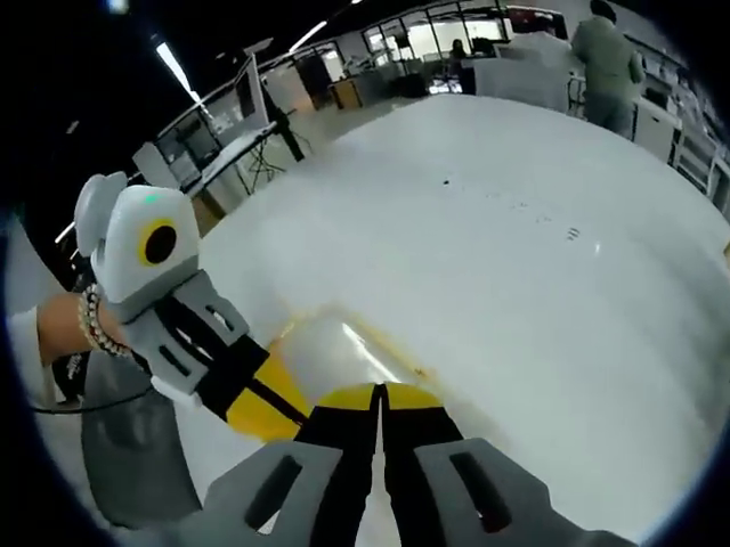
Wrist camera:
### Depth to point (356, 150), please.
55.9 cm

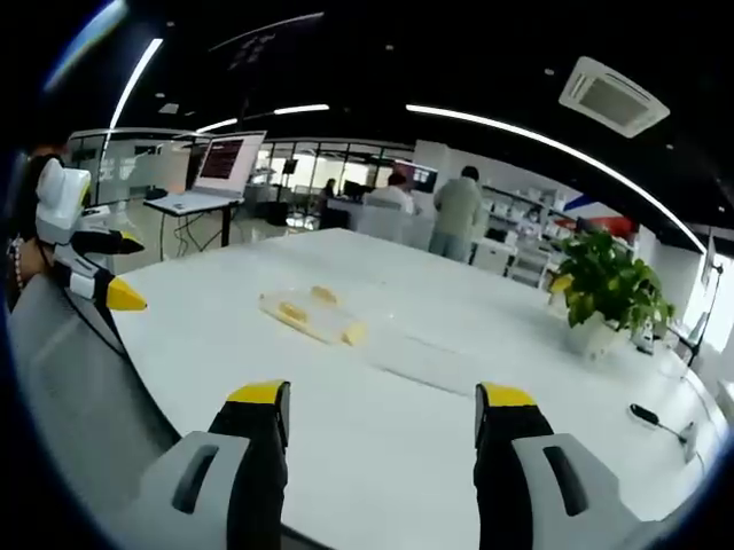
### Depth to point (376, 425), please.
23.4 cm

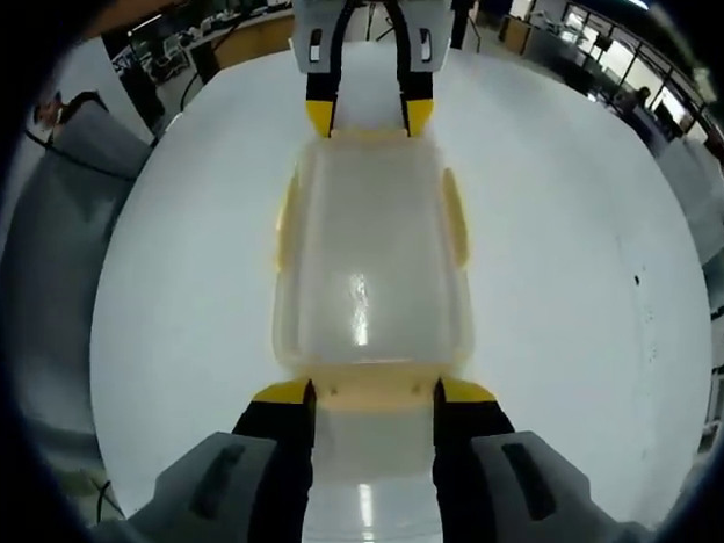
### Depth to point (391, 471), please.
10.4 cm

